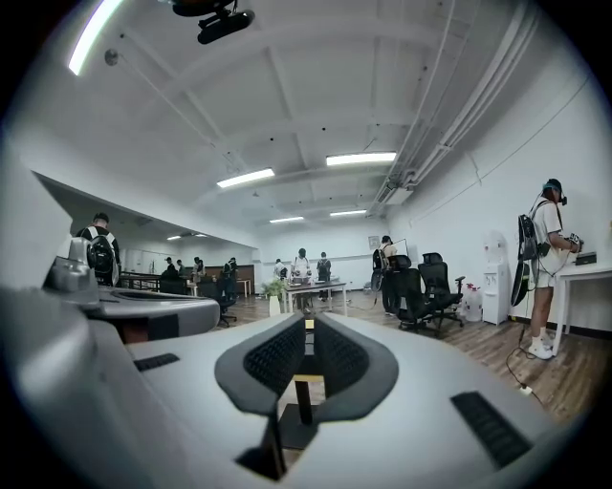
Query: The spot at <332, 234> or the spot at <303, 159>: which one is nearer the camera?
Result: the spot at <303, 159>
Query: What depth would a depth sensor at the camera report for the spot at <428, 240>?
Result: ~6.6ft
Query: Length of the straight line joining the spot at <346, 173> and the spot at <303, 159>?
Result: ~2.4ft
